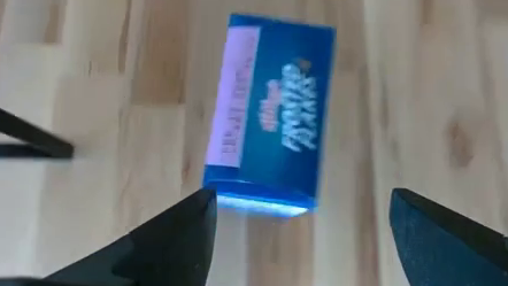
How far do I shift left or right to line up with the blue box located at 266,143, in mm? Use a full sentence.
Taken left-right from the claw, the blue box located at 266,143 is located 14 mm to the left.
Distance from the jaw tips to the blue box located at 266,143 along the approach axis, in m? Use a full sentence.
Projected onto the approach axis, the distance from the fingertips to the blue box located at 266,143 comes to 0.031 m.
